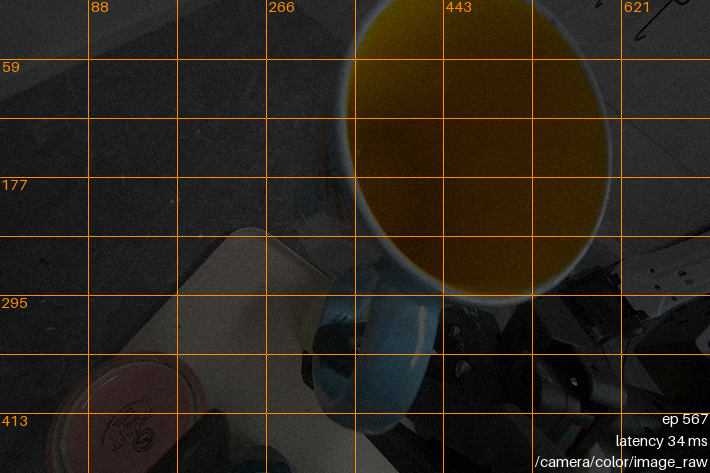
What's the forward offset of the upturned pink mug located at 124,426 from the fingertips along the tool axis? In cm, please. 8.4
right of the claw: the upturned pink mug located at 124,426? no
